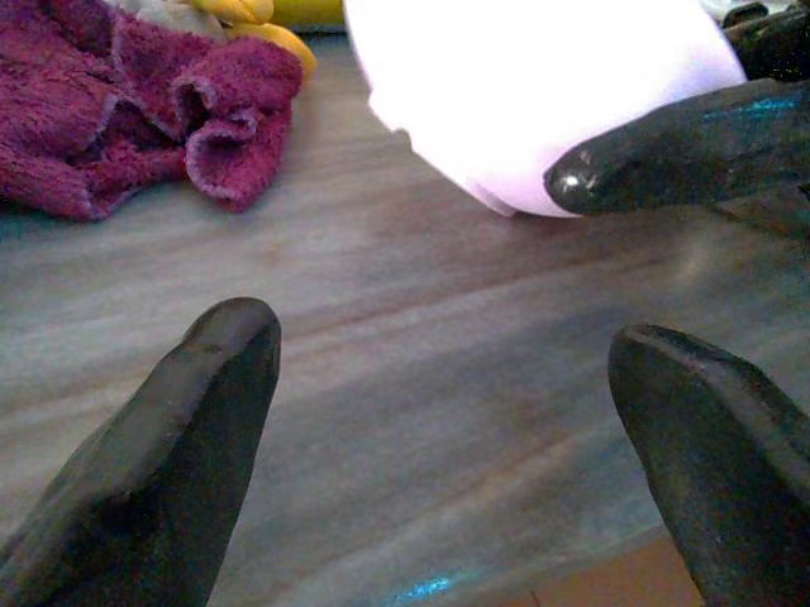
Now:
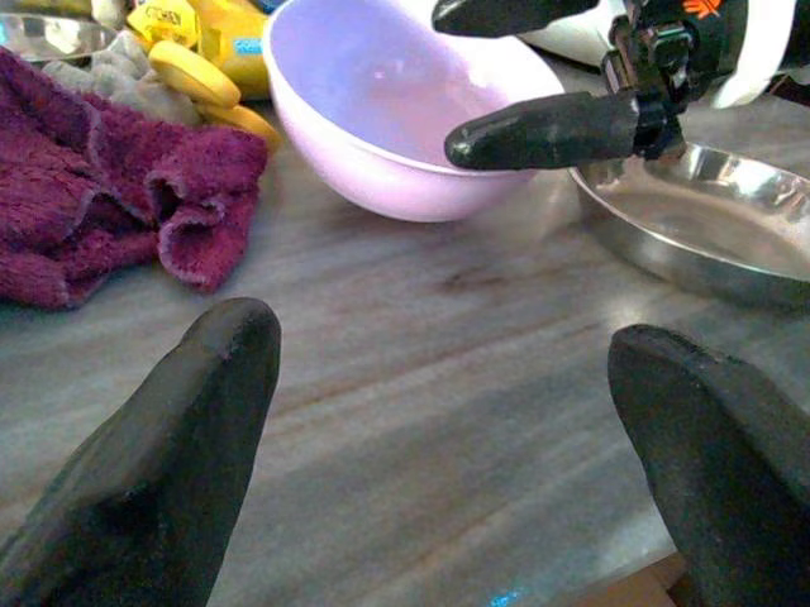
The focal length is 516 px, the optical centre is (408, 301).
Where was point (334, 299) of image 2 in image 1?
[373, 222]
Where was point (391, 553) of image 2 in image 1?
[439, 480]
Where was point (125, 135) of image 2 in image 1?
[152, 49]
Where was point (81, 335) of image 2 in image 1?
[104, 247]
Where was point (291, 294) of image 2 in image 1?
[327, 215]
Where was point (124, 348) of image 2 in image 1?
[149, 261]
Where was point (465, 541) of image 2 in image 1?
[522, 472]
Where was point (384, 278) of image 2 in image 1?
[426, 204]
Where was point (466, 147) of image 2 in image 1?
moved
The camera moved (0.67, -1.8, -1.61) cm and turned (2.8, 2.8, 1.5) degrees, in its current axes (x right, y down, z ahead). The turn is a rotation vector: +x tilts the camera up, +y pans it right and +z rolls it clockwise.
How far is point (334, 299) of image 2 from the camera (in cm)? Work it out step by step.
In image 1: (373, 222)
Lens distortion: small
Corrected for the turn = (373, 222) rotated by (-2.8, -2.8, -1.5) degrees = (346, 249)
Shift in y = 249 - 299 = -50 px
Pixels from centre = 249 - 301 = -52 px
Depth = (focal length * move down - pixels from centre * move ahead) / shift = (516 * (-1.8) - (-52) * (-1.61)) / (-50) = (-928.8 - 83.72) / (-50) = -1012.52 / (-50) = 20.3 cm
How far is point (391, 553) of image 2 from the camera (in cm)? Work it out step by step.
In image 1: (439, 480)
Lens distortion: small
Corrected for the turn = (439, 480) rotated by (-2.8, -2.8, -1.5) degrees = (419, 508)
Shift in y = 508 - 553 = -45 px
Pixels from centre = 508 - 301 = 207 px
Depth = (focal length * move down - pixels from centre * move ahead) / shift = (516 * (-1.8) - 207 * (-1.61)) / (-45) = (-928.8 - (-333.27)) / (-45) = -595.53 / (-45) = 13.2 cm
